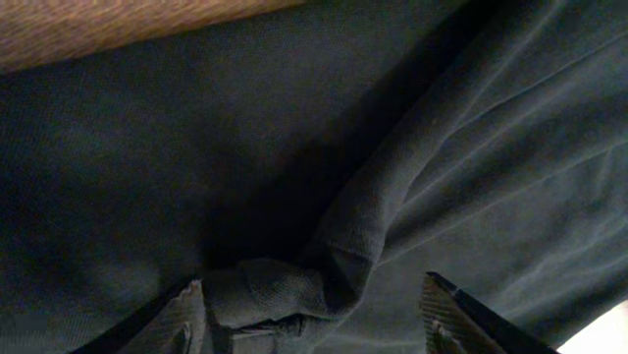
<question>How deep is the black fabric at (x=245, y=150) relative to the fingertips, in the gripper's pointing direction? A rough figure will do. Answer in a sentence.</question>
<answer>It's 39 millimeters.</answer>
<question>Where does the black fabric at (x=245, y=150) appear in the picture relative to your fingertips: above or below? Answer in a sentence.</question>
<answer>The black fabric at (x=245, y=150) appears above the fingertips in the picture.</answer>
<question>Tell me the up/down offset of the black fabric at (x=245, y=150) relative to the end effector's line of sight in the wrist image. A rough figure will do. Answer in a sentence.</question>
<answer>Nudge it 29 millimeters up.</answer>
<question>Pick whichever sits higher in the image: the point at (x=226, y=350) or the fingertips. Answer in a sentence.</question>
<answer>In the image, the fingertips appear higher than the point at (x=226, y=350).</answer>
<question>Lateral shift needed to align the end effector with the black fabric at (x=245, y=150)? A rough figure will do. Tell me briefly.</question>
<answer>Around 25 millimeters left.</answer>
